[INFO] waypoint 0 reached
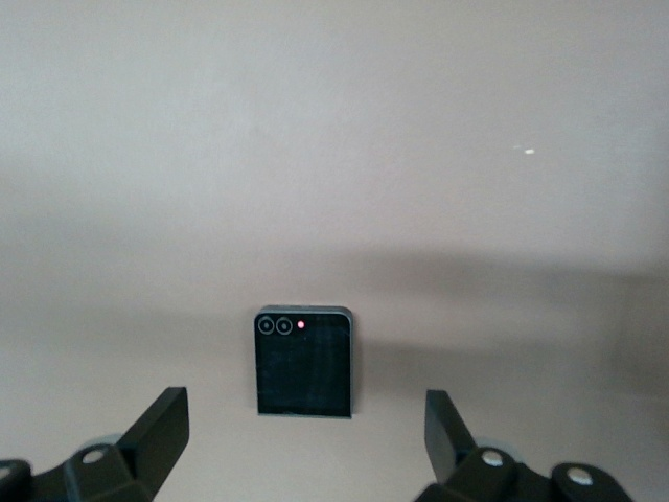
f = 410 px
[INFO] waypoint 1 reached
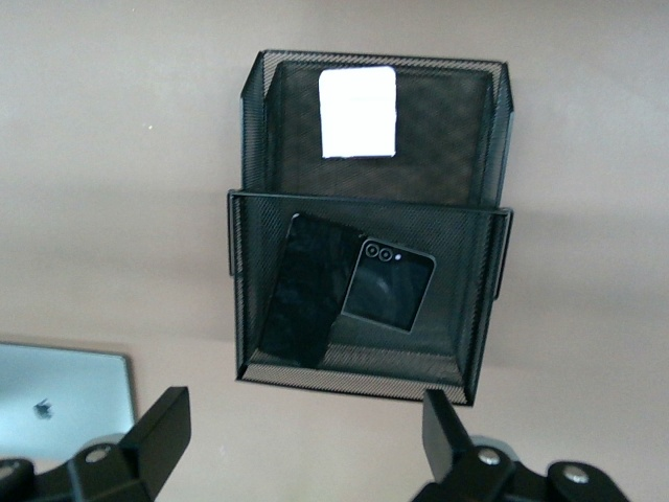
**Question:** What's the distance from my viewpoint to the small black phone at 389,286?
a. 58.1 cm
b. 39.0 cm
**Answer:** b

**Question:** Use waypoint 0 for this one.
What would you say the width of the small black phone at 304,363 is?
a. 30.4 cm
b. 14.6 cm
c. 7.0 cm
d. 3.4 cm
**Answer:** c

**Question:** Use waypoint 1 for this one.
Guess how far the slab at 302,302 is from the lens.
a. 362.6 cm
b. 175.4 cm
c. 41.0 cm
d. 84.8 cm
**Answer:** c

